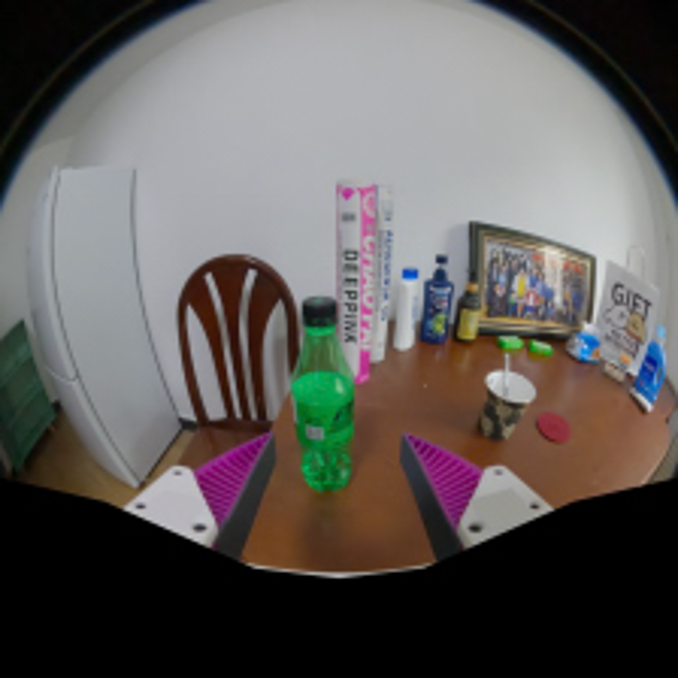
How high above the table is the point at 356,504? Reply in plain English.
Its height is 0.0 cm.
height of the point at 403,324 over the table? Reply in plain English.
It's 7.1 cm up.
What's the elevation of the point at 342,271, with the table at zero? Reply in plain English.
It's 23.1 cm up.
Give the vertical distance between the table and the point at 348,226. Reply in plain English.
Its height is 31.0 cm.
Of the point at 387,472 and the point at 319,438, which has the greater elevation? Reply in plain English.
It's the point at 319,438.
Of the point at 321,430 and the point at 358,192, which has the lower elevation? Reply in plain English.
It's the point at 321,430.
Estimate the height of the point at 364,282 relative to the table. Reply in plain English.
Its height is 21.3 cm.
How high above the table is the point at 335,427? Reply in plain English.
It's 13.2 cm up.
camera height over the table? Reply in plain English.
It's 31.6 cm up.
